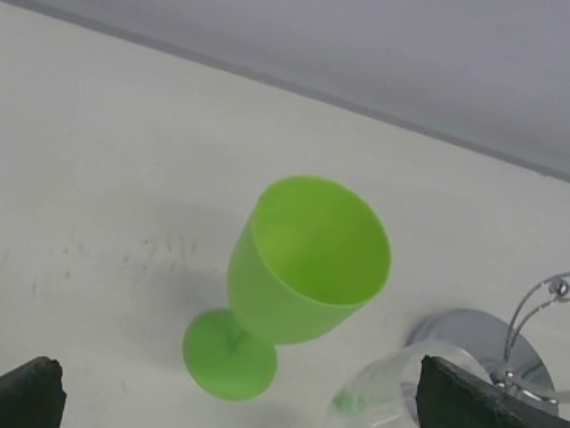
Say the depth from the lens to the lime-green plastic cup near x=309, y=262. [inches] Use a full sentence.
The estimated depth of the lime-green plastic cup near x=309, y=262 from the camera is 15.2 in.
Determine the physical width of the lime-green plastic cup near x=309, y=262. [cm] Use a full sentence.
The breadth of the lime-green plastic cup near x=309, y=262 is about 6.9 cm.
